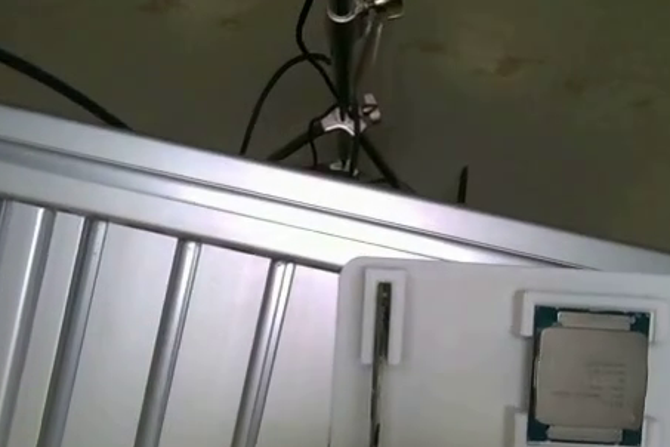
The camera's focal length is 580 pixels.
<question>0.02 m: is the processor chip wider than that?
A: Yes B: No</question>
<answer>A</answer>
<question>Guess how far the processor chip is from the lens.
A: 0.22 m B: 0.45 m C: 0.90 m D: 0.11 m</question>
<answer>A</answer>
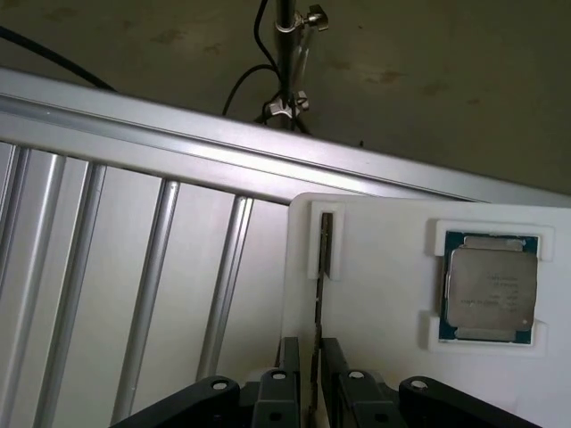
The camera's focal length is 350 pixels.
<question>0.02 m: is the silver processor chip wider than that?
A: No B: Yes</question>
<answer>B</answer>
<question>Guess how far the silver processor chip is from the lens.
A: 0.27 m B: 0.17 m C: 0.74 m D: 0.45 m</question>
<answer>B</answer>
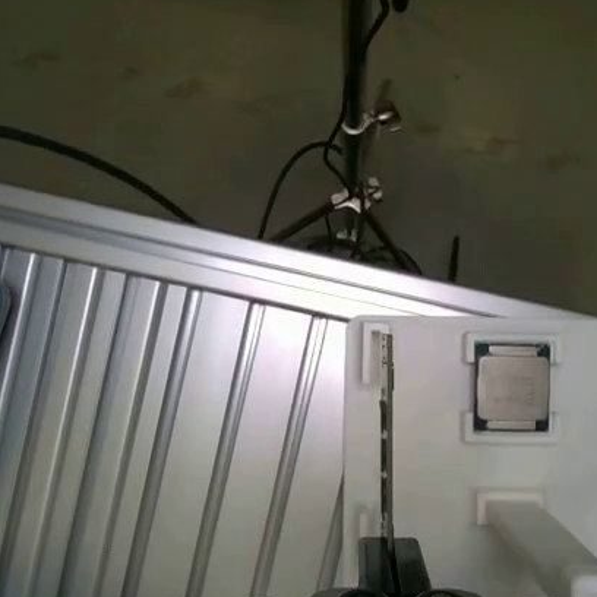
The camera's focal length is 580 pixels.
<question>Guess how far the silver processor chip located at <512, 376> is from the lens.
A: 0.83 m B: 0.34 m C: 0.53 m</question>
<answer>B</answer>
